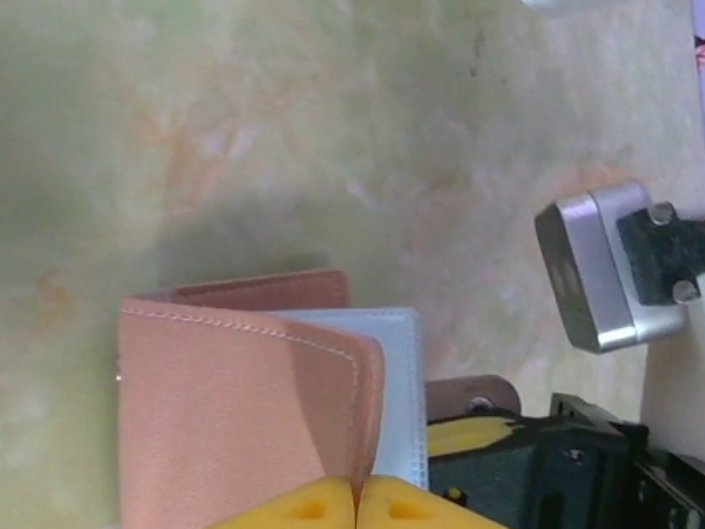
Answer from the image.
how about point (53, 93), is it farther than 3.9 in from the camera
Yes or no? Yes.
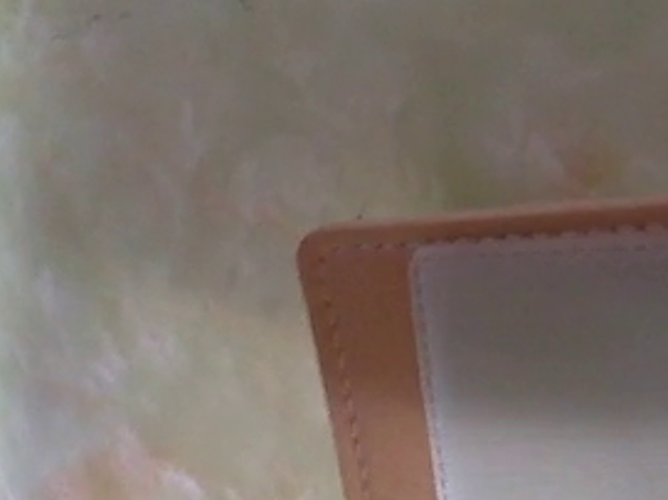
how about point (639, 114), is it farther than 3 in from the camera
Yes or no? Yes.
